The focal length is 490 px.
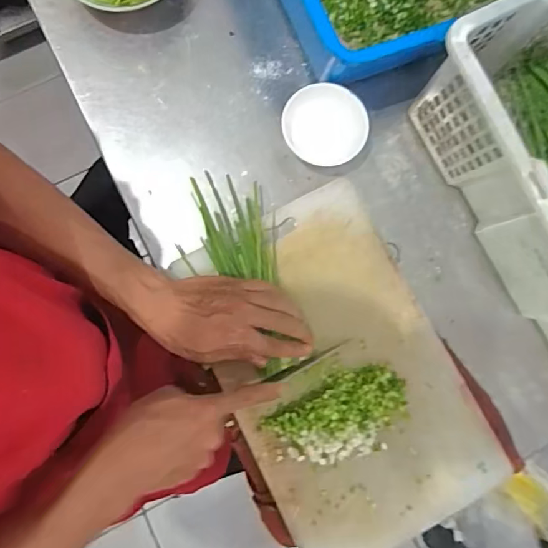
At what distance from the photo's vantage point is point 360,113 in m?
0.527

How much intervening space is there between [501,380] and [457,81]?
328mm

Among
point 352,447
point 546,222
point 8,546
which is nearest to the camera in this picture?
point 8,546

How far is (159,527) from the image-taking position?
1.339m

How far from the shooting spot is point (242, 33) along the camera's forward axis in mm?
562

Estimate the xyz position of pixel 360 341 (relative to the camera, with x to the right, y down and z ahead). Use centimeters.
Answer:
(8.8, 6.7, 54.9)

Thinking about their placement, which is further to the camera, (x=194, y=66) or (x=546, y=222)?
(x=194, y=66)

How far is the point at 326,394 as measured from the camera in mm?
534

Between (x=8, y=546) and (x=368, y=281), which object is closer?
(x=8, y=546)

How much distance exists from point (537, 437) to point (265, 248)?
1.155 feet

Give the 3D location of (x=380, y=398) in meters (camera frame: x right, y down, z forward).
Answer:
(0.105, 0.122, 0.539)

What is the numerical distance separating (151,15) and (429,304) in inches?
18.51

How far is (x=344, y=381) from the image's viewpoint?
54.1cm

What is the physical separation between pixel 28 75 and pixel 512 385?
4.657 feet

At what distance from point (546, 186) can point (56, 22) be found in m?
0.549

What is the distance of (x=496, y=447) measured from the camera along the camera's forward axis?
56.1cm

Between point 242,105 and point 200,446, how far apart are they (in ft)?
1.191

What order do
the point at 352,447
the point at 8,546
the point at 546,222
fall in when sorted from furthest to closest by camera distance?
the point at 352,447
the point at 546,222
the point at 8,546

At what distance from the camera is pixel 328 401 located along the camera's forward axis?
1.740 ft

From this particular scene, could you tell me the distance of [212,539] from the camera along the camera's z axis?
53.16 inches

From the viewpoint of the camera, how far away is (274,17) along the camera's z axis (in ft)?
1.854

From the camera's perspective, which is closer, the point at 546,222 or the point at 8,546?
the point at 8,546

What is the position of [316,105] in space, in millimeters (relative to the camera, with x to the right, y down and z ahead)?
(45, -185, 522)
